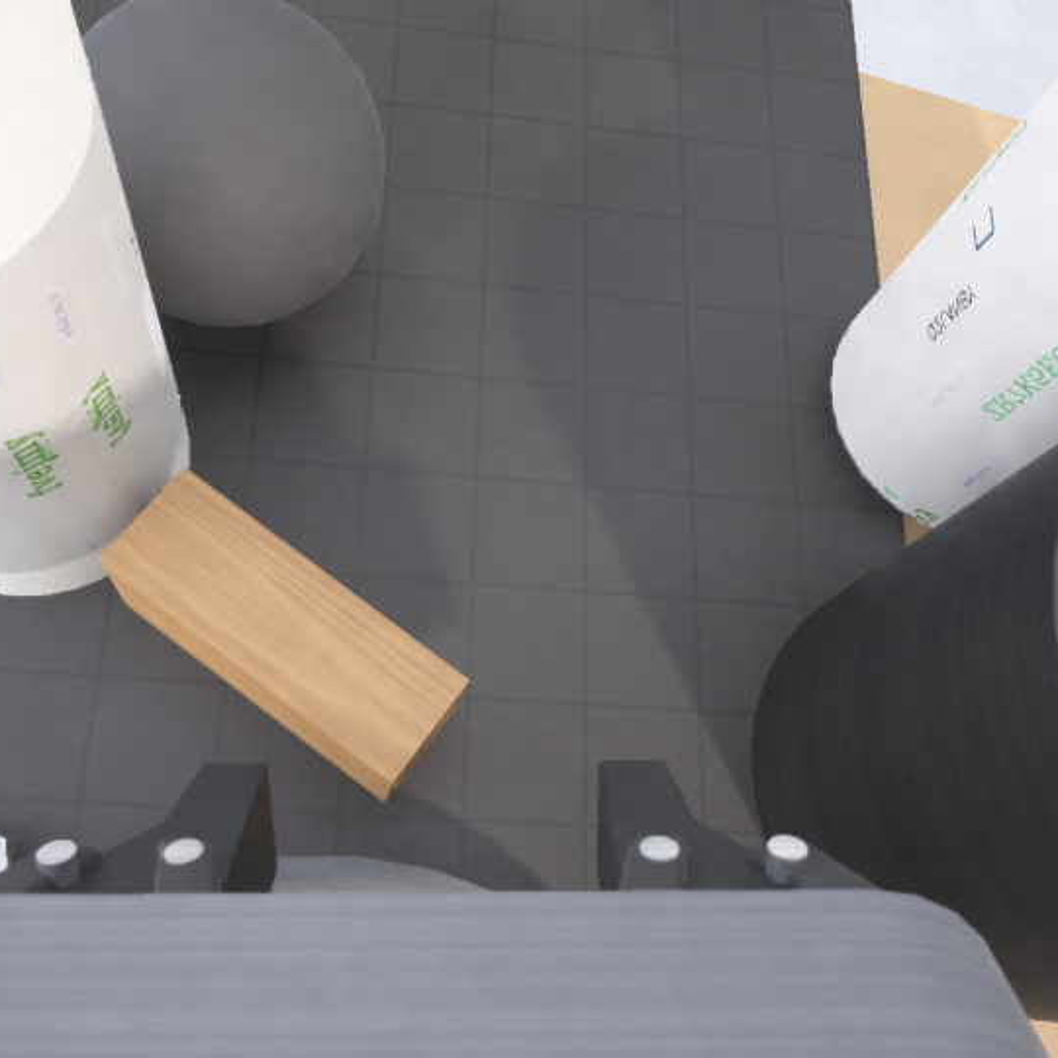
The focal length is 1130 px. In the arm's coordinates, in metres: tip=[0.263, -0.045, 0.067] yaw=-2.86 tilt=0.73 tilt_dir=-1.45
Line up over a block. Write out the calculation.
Block: at (283, 633)
Going straight down, the gripper lands at: (407, 849)
Error right in the image ≈ -0.024 m
Error up in the image ≈ 0.034 m
Image right, in the arm's axes = (cos(yaw), sin(yaw)) = (cos(-2.86), sin(-2.86)) = (-0.961, -0.278)
Image up, in the arm's axes = (-sin(yaw), cos(yaw)) = (0.278, -0.961)
Move = error right × image right + error up × image up = -0.024 × (-0.961, -0.278) + 0.034 × (0.278, -0.961) = (0.033, -0.026) m
New position = tip + move = (0.263, -0.045) + (0.033, -0.026) = (0.296, -0.071) m
Length of the move = √(0.033² + (-0.026)²) = 0.042 m
Lined up before the move (within 0.02 m)? 0.042 ≥ 0.02, so no
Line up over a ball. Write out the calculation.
Ball: at (238, 153)
Going straight down, the gripper lands at: (407, 849)
Error right in the image ≈ -0.035 m
Error up in the image ≈ 0.111 m
Image right, in the arm's axes = (cos(yaw), sin(yaw)) = (cos(-2.86), sin(-2.86)) = (-0.961, -0.278)
Image up, in the arm's axes = (-sin(yaw), cos(yaw)) = (0.278, -0.961)
Move = error right × image right + error up × image up = -0.035 × (-0.961, -0.278) + 0.111 × (0.278, -0.961) = (0.064, -0.097) m
New position = tip + move = (0.263, -0.045) + (0.064, -0.097) = (0.327, -0.142) m
Length of the move = √(0.064² + (-0.097)²) = 0.116 m
Lined up before the move (within 0.02 m)? 0.116 ≥ 0.02, so no
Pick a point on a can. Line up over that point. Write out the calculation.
Can: at (1039, 279)
Going straight down, the gripper lands at: (407, 849)
Error right in the image ≈ 0.098 m
Error up in the image ≈ 0.085 m
Image right, in the arm's axes = (cos(yaw), sin(yaw)) = (cos(-2.86), sin(-2.86)) = (-0.961, -0.278)
Image up, in the arm's axes = (-sin(yaw), cos(yaw)) = (0.278, -0.961)
Move = error right × image right + error up × image up = 0.098 × (-0.961, -0.278) + 0.085 × (0.278, -0.961) = (-0.071, -0.109) m
New position = tip + move = (0.263, -0.045) + (-0.071, -0.109) = (0.192, -0.154) m
Length of the move = √((-0.071)² + (-0.109)²) = 0.130 m
Lined up before the move (within 0.02 m)? 0.130 ≥ 0.02, so no
